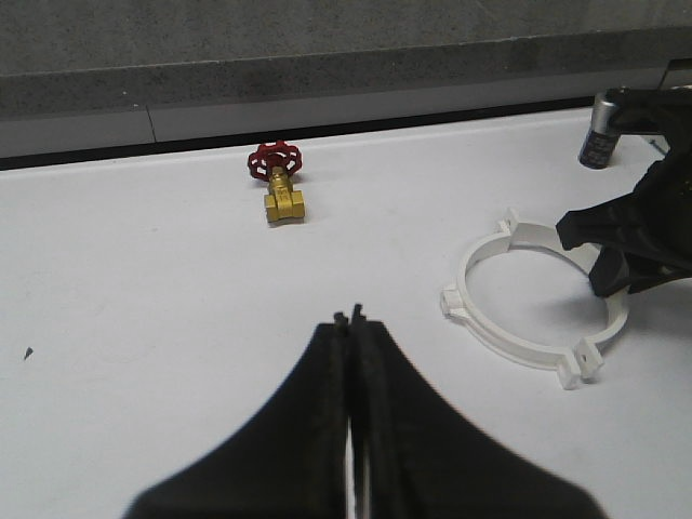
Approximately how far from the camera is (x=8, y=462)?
32.0 cm

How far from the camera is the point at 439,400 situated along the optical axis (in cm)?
8.5

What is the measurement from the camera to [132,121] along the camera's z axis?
52.5cm

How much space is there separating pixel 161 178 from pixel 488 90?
0.366 m

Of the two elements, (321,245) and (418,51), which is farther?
(418,51)

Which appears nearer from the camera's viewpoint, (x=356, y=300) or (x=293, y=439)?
(x=293, y=439)

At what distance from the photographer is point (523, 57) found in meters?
0.572

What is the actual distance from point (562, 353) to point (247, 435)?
1.097ft

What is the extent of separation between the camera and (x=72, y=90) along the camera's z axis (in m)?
0.486

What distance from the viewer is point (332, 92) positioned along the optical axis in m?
0.550

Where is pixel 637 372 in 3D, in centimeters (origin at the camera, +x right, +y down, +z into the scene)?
(20.3, 9.6, 37.4)

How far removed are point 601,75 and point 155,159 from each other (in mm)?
507

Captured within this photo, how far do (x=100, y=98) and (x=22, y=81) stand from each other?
6.3 cm

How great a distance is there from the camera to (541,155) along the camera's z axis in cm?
56.9

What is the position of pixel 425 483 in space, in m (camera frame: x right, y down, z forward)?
(0.009, 0.029, 0.061)

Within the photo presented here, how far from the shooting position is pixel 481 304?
417 mm

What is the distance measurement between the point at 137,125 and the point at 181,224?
0.415 feet

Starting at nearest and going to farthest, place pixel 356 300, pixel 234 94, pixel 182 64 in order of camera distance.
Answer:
pixel 356 300, pixel 182 64, pixel 234 94

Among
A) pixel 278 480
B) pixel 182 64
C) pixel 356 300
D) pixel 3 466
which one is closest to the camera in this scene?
pixel 278 480

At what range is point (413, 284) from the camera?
43.1 centimetres

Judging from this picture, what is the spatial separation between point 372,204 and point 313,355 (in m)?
0.404

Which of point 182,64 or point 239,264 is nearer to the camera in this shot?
point 239,264

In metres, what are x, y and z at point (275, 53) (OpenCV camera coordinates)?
(-0.069, -0.175, 0.513)
